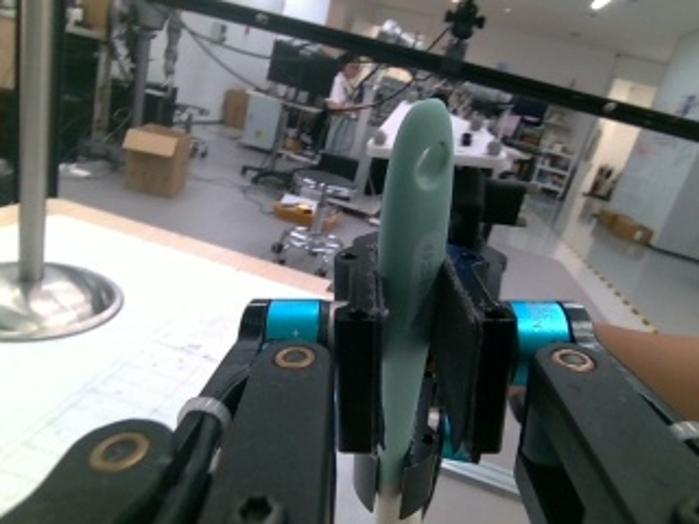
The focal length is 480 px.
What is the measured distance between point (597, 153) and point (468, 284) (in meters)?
5.347

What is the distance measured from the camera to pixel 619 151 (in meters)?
4.641

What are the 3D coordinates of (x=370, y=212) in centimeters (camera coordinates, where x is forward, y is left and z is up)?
(366.1, -16.2, 37.8)

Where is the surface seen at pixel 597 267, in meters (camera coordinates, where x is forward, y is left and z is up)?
(3.679, -1.951, -0.043)

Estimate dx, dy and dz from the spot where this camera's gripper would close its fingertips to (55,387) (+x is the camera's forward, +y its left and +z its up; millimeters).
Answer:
(217, 215, -80)

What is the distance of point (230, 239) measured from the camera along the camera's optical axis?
96.91 inches

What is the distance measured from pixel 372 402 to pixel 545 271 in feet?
11.953

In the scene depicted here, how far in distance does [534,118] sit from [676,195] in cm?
145.1

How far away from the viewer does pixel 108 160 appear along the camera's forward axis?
10.601ft

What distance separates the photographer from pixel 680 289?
12.073ft

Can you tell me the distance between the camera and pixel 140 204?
262.2 cm

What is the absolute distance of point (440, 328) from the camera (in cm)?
9.5

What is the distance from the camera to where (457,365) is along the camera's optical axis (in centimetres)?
8.5

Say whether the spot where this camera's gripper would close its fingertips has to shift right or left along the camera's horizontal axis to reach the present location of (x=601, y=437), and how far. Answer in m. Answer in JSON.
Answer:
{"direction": "right", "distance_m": 0.018}

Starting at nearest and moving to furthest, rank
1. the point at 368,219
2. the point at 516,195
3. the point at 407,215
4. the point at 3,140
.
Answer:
the point at 407,215 → the point at 516,195 → the point at 3,140 → the point at 368,219

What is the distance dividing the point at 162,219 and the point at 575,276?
9.394 ft

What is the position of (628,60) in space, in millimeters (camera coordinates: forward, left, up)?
(4573, -2739, 1987)

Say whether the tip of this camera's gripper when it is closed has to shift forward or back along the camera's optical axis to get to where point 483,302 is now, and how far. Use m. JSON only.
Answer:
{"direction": "back", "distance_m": 0.030}

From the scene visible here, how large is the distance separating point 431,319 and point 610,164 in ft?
17.642

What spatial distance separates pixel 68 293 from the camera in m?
0.434

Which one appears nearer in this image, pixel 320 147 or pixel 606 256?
pixel 320 147

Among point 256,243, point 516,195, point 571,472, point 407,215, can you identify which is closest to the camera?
point 571,472

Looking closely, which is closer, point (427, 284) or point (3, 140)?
point (427, 284)

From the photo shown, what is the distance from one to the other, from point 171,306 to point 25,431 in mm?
191

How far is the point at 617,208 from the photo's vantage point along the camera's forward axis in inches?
188.68

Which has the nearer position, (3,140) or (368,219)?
(3,140)

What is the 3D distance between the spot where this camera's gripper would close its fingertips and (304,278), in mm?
519
